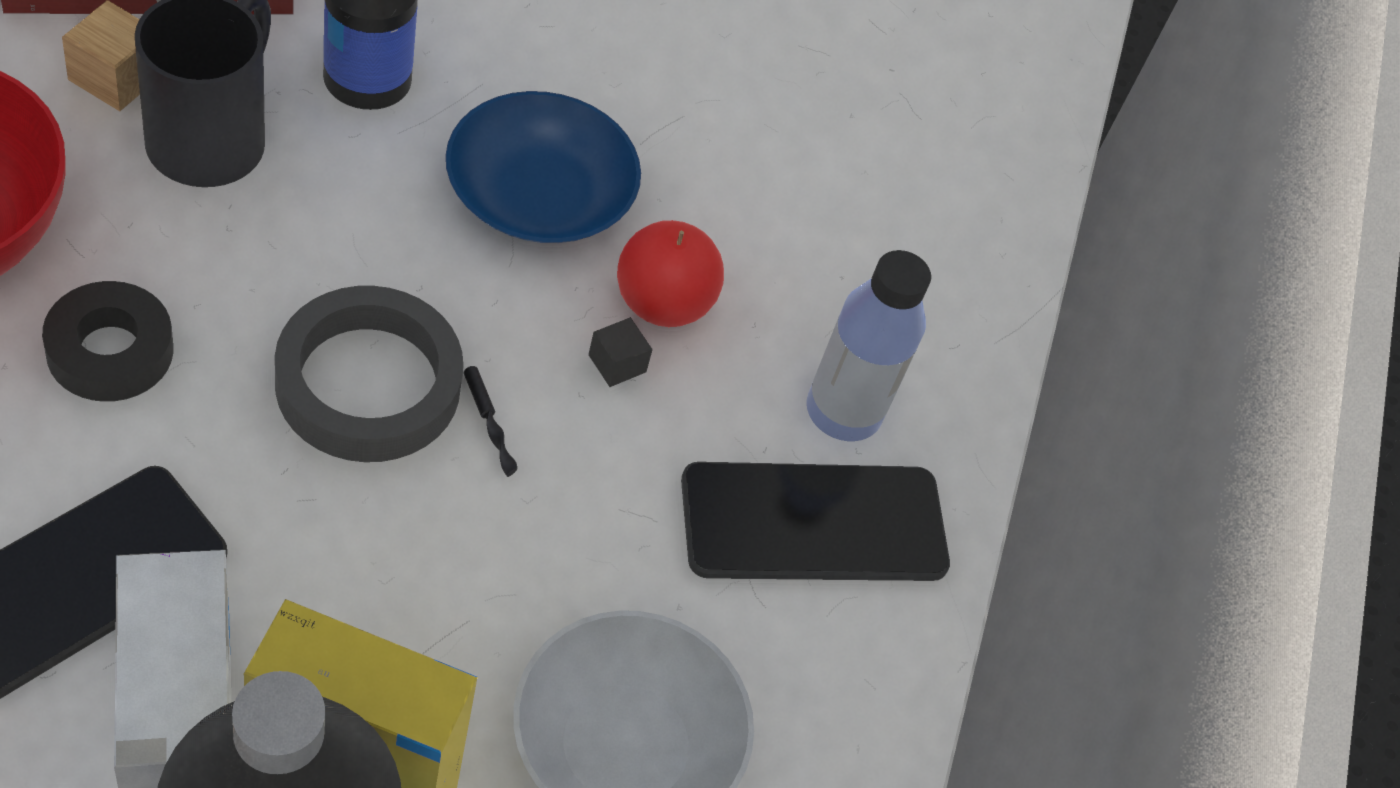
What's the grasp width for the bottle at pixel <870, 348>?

46 millimeters

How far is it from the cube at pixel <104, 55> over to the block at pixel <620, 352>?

354 millimeters

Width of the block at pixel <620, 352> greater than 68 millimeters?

No

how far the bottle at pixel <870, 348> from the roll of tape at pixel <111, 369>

411 millimeters

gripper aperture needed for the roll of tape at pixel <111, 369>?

68 millimeters

